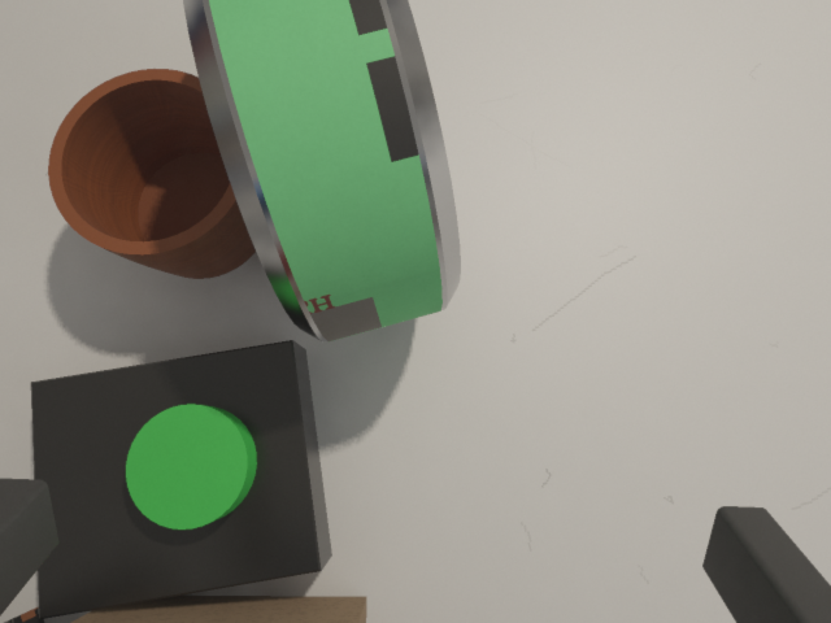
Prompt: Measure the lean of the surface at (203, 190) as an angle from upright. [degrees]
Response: 90°

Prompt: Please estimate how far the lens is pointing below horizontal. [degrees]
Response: 79°

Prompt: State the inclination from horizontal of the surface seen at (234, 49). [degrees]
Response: 8°

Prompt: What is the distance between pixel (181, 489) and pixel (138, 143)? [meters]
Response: 0.09 m

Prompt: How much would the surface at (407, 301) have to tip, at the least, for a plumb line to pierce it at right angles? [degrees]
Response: 78°

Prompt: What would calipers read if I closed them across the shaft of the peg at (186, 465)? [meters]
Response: 0.03 m

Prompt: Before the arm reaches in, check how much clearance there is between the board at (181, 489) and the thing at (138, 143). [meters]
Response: 0.02 m

